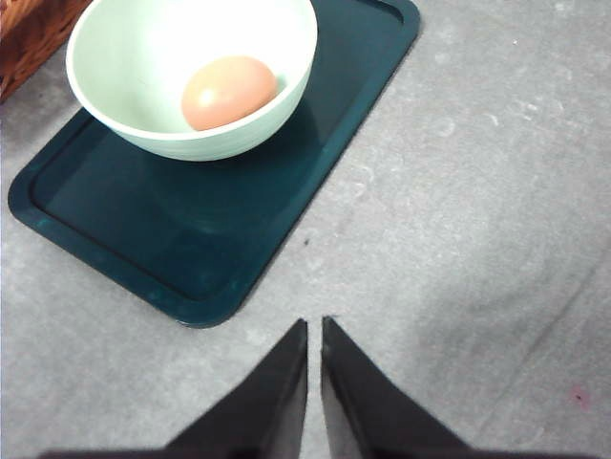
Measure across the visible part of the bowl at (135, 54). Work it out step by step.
Physical size ≈ 12.1 cm
Opposite edges: (69, 80), (306, 80)
Apparent size = 306 − 69 = 237 px
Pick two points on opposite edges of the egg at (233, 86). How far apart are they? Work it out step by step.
Physical size ≈ 5.7 cm
Opposite edges: (182, 109), (271, 70)
Apparent size = √((271 − 182)² + (109 − 70)²) = 97 px
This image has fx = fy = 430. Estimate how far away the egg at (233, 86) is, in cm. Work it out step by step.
Depth = focal length × physical size / apparent size = 430 × 5.7 / 97 = 25.3 cm
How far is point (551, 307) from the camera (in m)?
0.230
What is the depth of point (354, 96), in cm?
28.4
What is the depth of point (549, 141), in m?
0.270
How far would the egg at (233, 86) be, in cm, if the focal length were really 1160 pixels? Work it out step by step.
Depth = focal length × physical size / apparent size = 1160 × 5.7 / 97 = 68.2 cm
